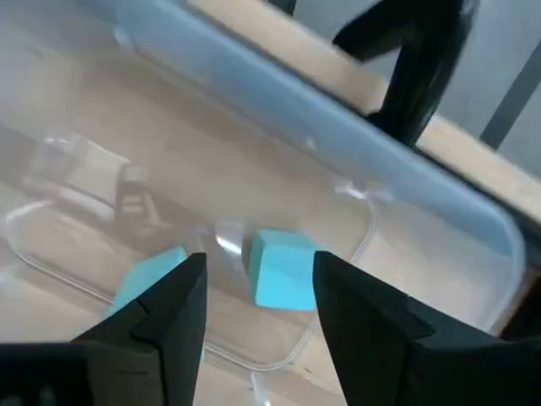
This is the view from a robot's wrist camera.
The teal block at (284, 249) is on the left or the right of the end effector? Reply in plain English.
The side of the gripper that the teal block at (284, 249) is on is the right.
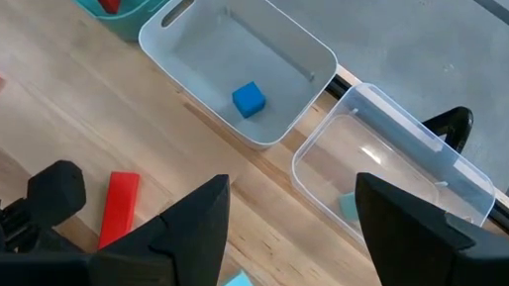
The teal block at (347, 199) is on the left or the right of the end effector? Reply in plain English.
The side of the gripper that the teal block at (347, 199) is on is the right.
